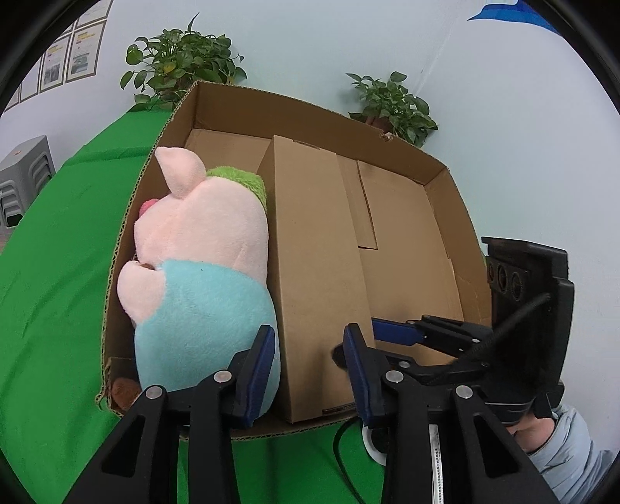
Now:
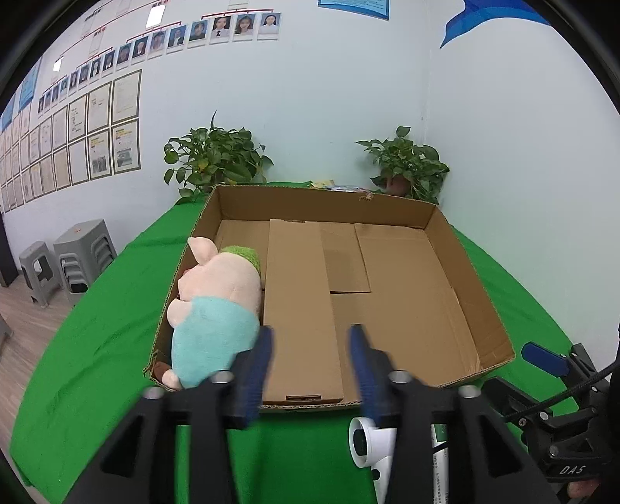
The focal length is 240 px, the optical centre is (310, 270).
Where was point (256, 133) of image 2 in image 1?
[236, 42]
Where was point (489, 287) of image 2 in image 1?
hidden
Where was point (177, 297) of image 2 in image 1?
[134, 257]
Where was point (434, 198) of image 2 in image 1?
hidden
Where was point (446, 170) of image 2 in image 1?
[435, 127]
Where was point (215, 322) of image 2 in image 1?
[215, 316]
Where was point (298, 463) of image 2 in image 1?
[317, 468]
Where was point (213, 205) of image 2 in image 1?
[187, 106]
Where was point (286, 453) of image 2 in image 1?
[301, 459]
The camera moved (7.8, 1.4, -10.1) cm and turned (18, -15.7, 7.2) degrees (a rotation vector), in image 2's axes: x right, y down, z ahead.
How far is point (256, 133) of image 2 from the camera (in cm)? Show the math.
Match in image 1: (236, 42)
Lens distortion: too large to triangulate
Depth ≈ 105.5 cm
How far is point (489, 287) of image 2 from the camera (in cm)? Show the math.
Match in image 1: hidden, so can't triangulate
Depth ≈ 51.0 cm
